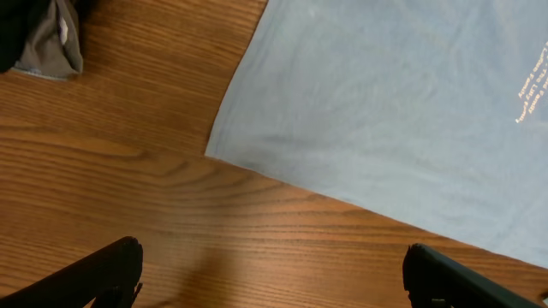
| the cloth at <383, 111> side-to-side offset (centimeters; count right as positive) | 10.0 |
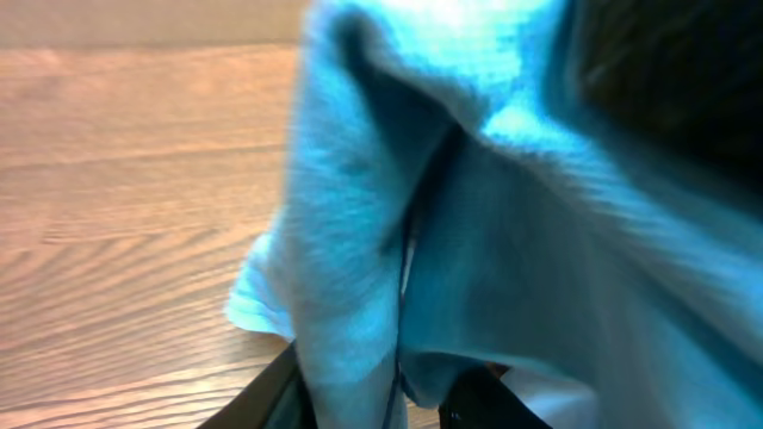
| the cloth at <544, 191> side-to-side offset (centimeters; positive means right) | 2.2 |
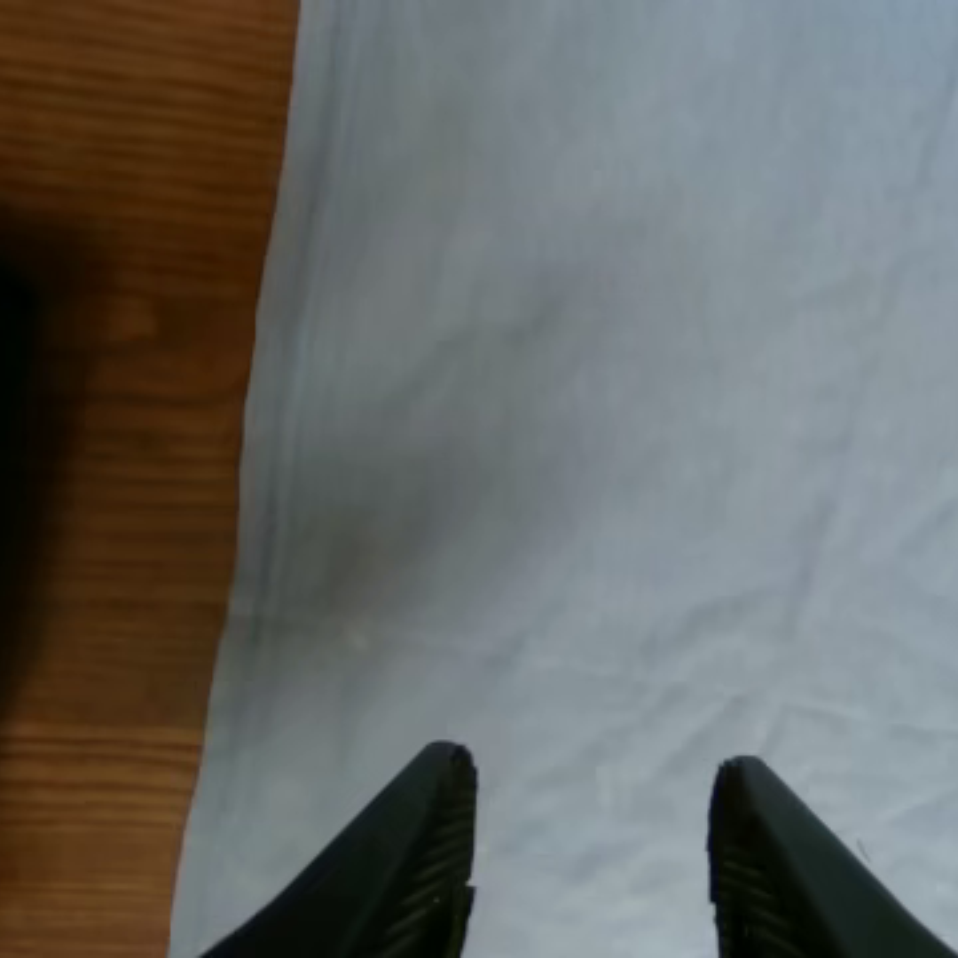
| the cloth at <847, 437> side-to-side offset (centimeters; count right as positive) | 7.2 |
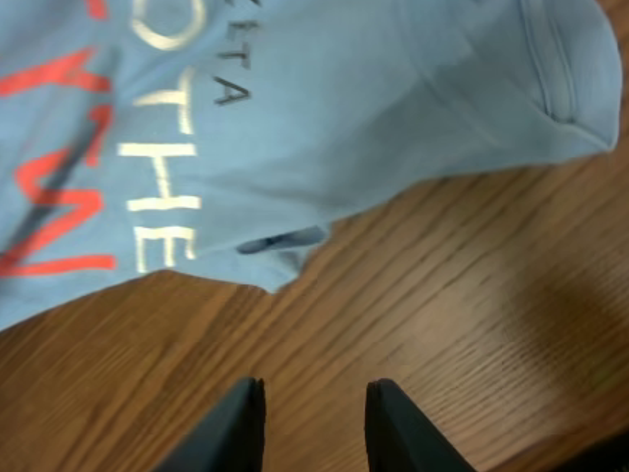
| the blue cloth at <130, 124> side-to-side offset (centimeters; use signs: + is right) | -8.4 |
